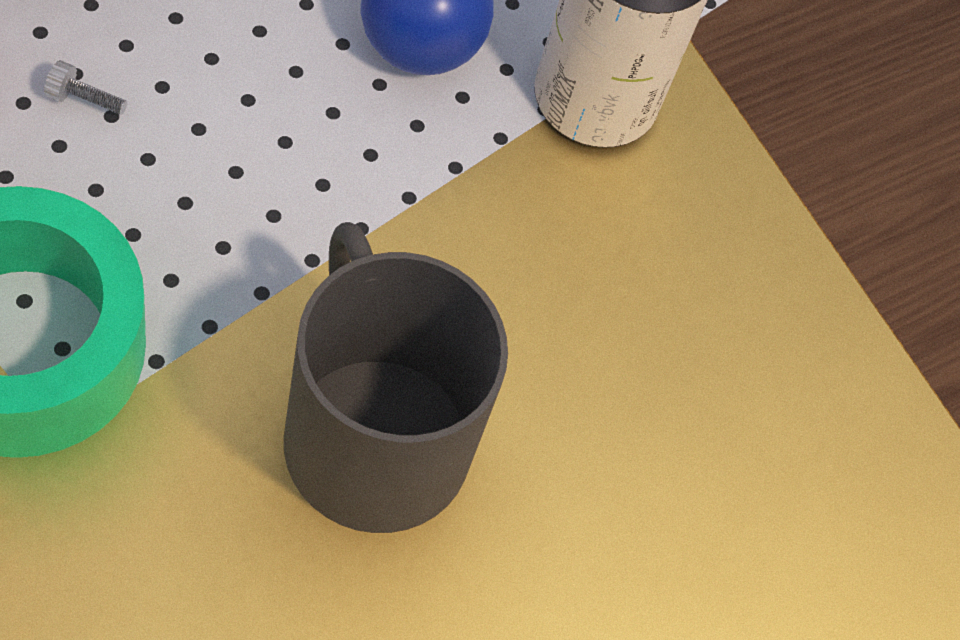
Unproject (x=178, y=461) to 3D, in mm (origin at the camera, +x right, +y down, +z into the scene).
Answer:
(-135, 63, 797)

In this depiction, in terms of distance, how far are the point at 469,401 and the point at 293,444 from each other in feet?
0.273

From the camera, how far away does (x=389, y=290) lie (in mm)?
767

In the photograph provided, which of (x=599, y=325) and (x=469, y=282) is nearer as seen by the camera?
(x=469, y=282)

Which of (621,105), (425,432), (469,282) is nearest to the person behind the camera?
(469,282)

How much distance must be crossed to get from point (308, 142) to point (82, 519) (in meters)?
0.223

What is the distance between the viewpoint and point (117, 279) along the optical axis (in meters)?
0.780

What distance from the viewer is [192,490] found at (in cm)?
79.2

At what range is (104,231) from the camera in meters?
0.789

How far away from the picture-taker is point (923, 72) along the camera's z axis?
77.57 inches

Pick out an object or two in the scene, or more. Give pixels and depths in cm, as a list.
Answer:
- mug (390,378): 82.7 cm

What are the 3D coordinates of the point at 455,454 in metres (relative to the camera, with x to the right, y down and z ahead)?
(-0.010, 0.056, 0.737)

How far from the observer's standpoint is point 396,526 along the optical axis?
31.13 inches

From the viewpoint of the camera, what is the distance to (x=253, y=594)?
77.4 centimetres

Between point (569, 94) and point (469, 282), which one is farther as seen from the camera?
point (569, 94)

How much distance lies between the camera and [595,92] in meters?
0.863

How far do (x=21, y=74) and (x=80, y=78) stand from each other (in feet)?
0.093

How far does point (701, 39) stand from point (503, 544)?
1234mm
